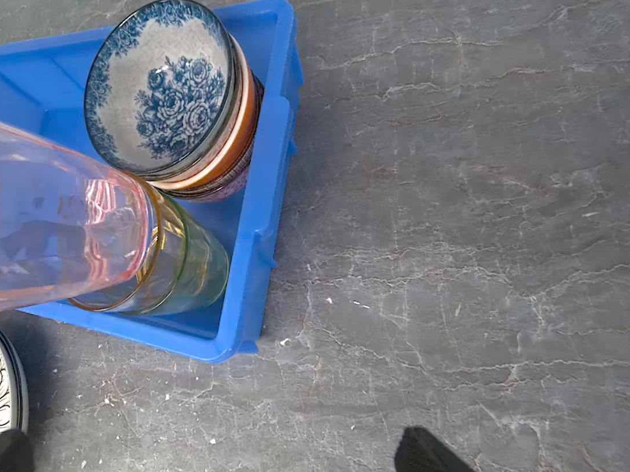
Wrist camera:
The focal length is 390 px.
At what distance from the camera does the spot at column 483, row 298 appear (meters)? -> 0.304
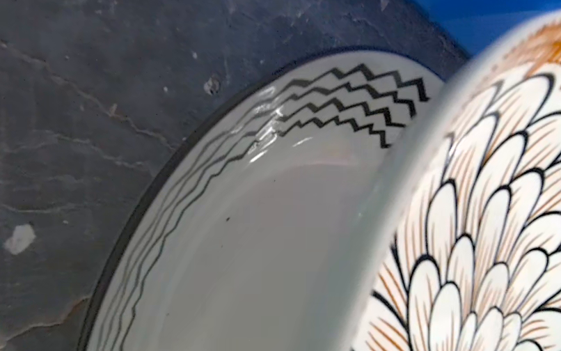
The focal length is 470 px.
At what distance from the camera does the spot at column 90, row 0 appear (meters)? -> 0.131
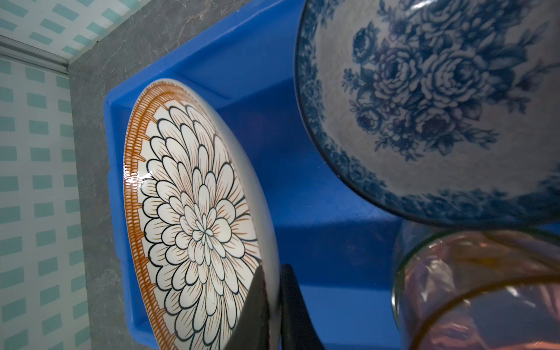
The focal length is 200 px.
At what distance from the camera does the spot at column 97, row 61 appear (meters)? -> 0.406
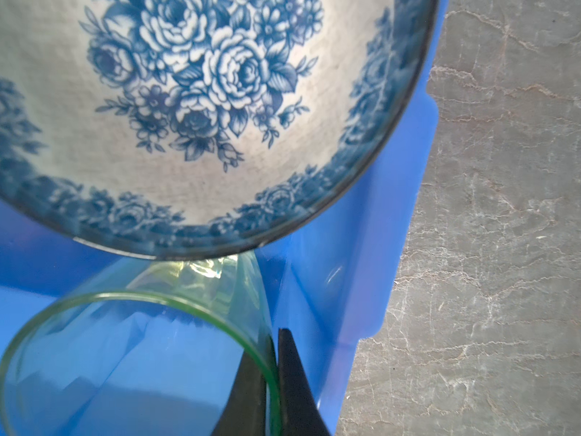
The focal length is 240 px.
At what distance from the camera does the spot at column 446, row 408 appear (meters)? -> 0.233
